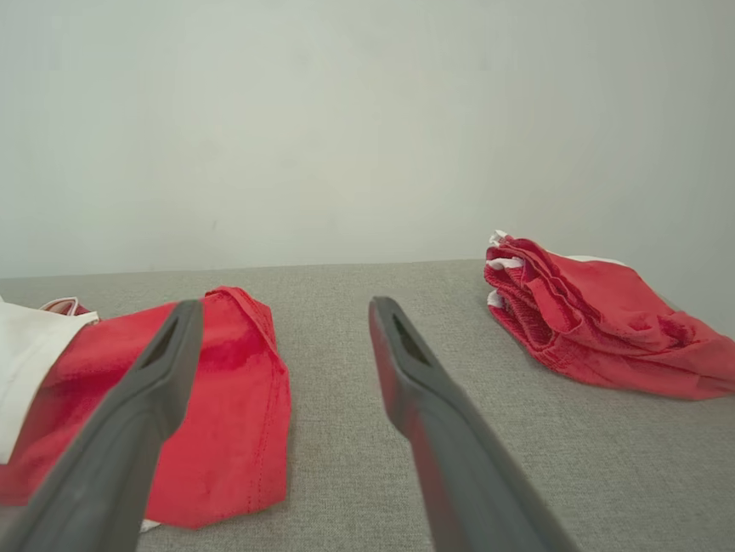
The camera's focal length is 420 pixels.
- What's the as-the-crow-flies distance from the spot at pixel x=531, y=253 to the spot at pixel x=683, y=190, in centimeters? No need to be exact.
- about 46 cm
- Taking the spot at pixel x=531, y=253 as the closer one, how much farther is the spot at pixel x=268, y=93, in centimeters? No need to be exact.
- about 21 cm
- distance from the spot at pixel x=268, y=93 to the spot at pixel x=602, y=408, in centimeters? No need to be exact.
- about 51 cm
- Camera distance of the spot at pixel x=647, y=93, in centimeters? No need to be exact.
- about 60 cm
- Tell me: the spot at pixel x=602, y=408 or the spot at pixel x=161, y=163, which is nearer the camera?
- the spot at pixel x=602, y=408
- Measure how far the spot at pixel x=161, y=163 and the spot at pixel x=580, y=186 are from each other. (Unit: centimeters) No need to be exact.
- about 60 cm
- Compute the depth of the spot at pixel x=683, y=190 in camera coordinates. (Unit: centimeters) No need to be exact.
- about 65 cm
